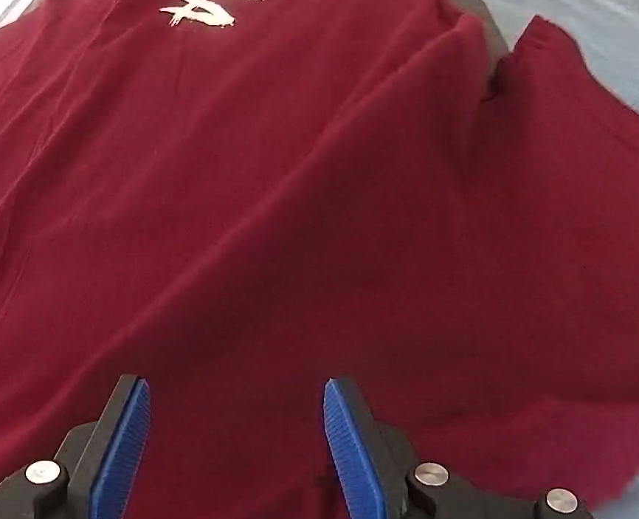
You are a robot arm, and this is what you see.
**Please report the distance between the lens and pixel (195, 508).
A) 6.7 centimeters
B) 13.5 centimeters
C) 9.5 centimeters**
B

**Between pixel (395, 286) and pixel (143, 23), how much farther out is the latter?
A) 6.5 centimeters
B) 27.9 centimeters
C) 3.1 centimeters
D) 13.5 centimeters**
D

**How far does the camera sit from pixel (500, 201)?
A) 17.1 centimeters
B) 11.6 centimeters
C) 25.2 centimeters
D) 7.8 centimeters**
A

**depth from camera for pixel (271, 295)
A) 15.8 centimeters
B) 24.6 centimeters**
A

**Is it the case that pixel (128, 159) lies farther from the camera than pixel (326, 283)?
A) No
B) Yes**
B

**I need the actual distance from pixel (143, 23) to pixel (500, 201), not the on-screen one.
A) 44.5 centimeters
B) 28.0 centimeters**
B

